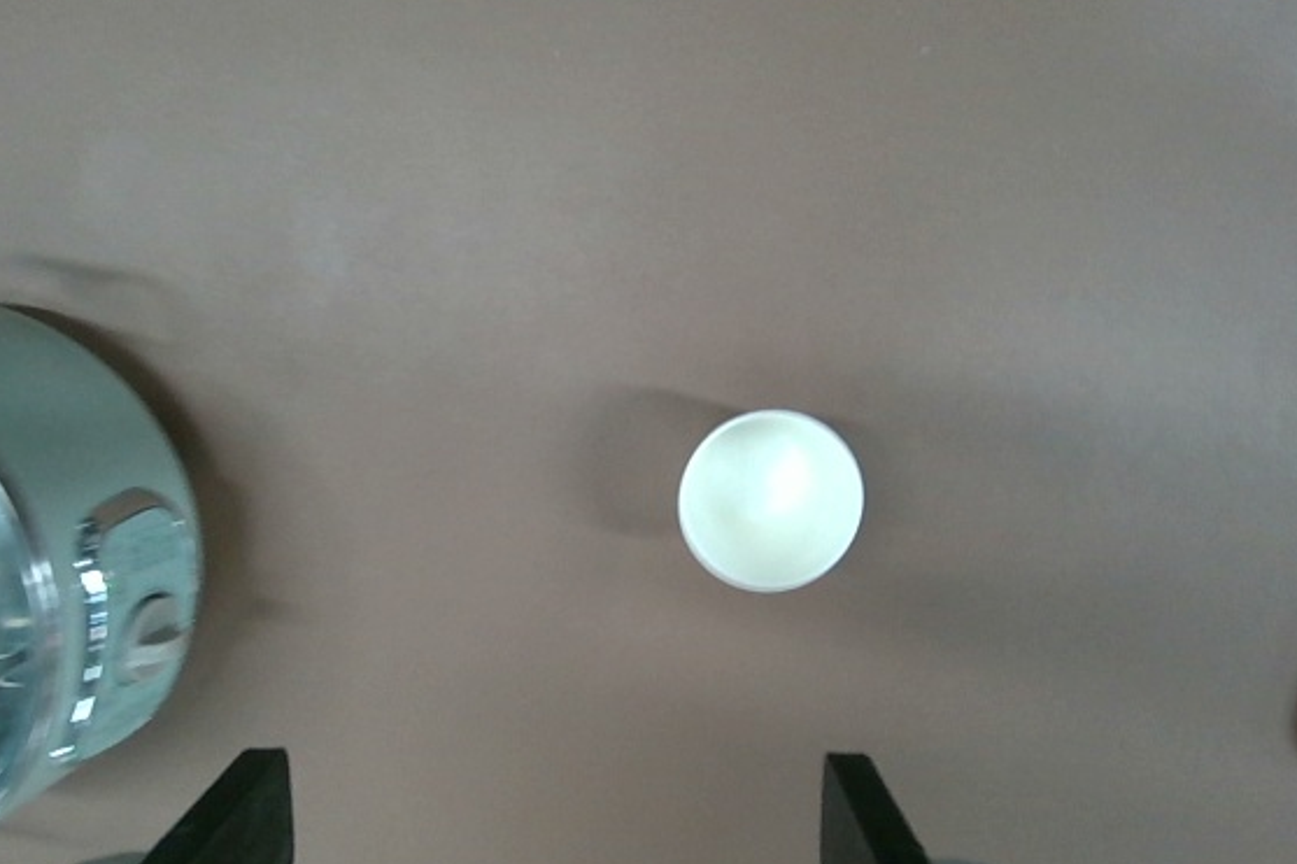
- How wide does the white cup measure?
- 80 mm.
